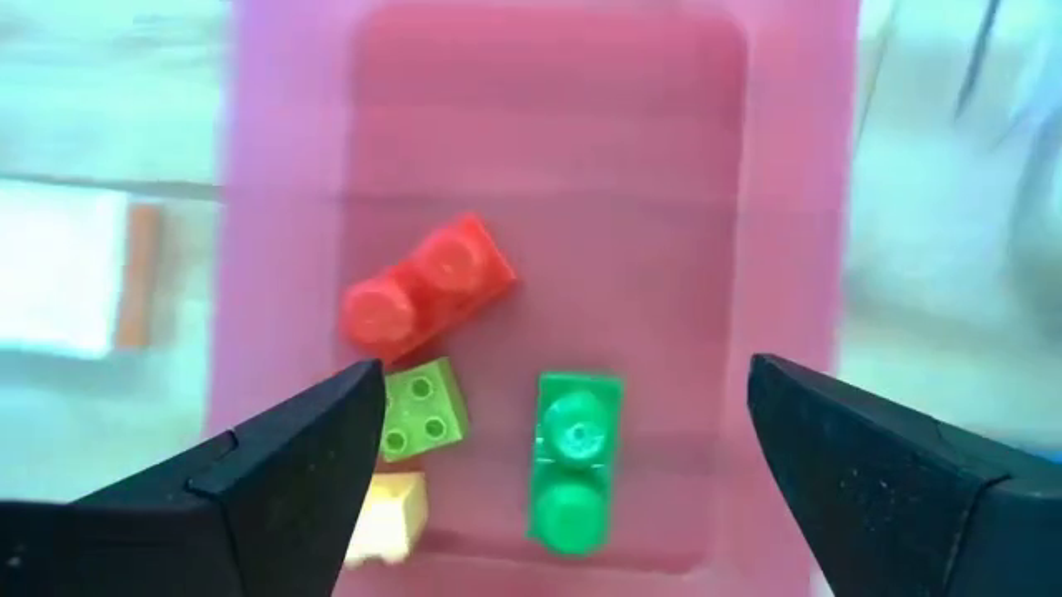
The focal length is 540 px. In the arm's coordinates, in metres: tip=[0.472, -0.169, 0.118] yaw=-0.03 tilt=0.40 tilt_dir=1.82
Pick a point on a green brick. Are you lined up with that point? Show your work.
Green brick: pixel (425, 420)
Where the gripper would land: (587, 347)
Offset right in the image ≈ -0.061 m
Offset up in the image ≈ -0.026 m
Image right, in the arm's axes = (cos(yaw), sin(yaw)) = (cos(-0.03), sin(-0.03)) = (1.000, -0.030)
Image up, in the arm's axes = (-sin(yaw), cos(yaw)) = (0.030, 1.000)
Move = offset right × image right + offset up × image up = -0.061 × (1.000, -0.030) + (-0.026) × (0.030, 1.000) = (-0.062, -0.024) m
Goal = tip + move = (0.472, -0.169) + (-0.062, -0.024) = (0.410, -0.193) m
Length of the move = √((-0.062)² + (-0.024)²) = 0.066 m
Lined up (within 0.02 m)? 0.066 ≥ 0.02, so no
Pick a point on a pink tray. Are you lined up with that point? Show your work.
Pink tray: pixel (633, 130)
Where the gripper would land: (587, 347)
Offset right in the image ≈ 0.019 m
Offset up in the image ≈ 0.092 m
Image right, in the arm's axes = (cos(yaw), sin(yaw)) = (cos(-0.03), sin(-0.03)) = (1.000, -0.030)
Image up, in the arm's axes = (-sin(yaw), cos(yaw)) = (0.030, 1.000)
Move = offset right × image right + offset up × image up = 0.019 × (1.000, -0.030) + 0.092 × (0.030, 1.000) = (0.022, 0.091) m
Goal = tip + move = (0.472, -0.169) + (0.022, 0.091) = (0.494, -0.078) m
Length of the move = √(0.022² + 0.091²) = 0.094 m
Lined up (within 0.02 m)? 0.094 ≥ 0.02, so no
